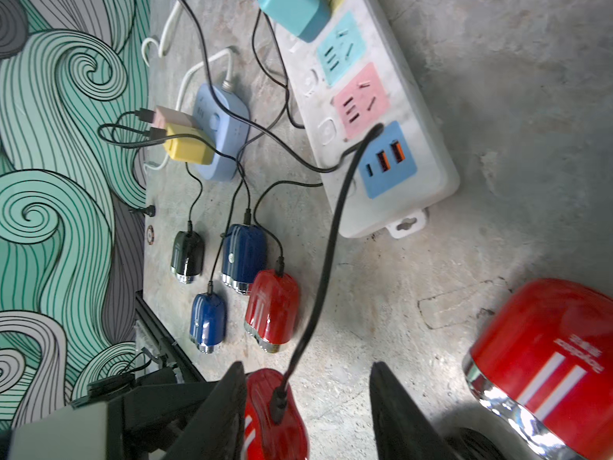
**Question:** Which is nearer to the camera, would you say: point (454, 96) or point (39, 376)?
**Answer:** Point (454, 96).

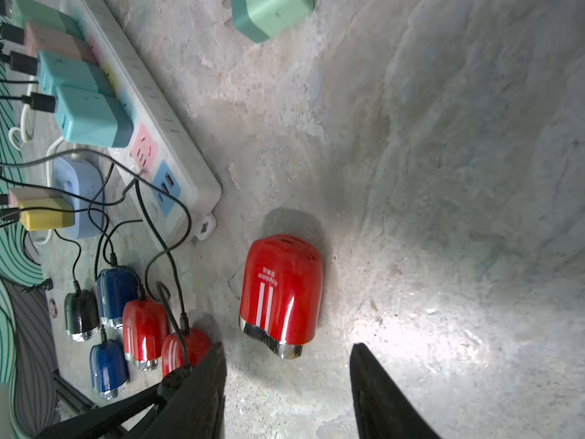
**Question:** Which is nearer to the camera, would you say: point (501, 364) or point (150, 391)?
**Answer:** Point (501, 364).

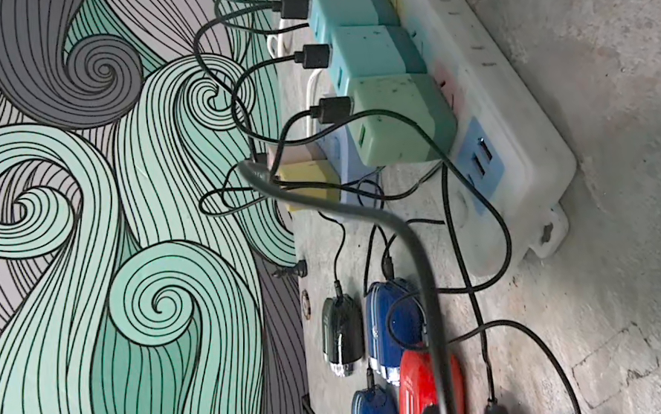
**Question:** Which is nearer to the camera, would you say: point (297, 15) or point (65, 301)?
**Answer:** Point (297, 15).

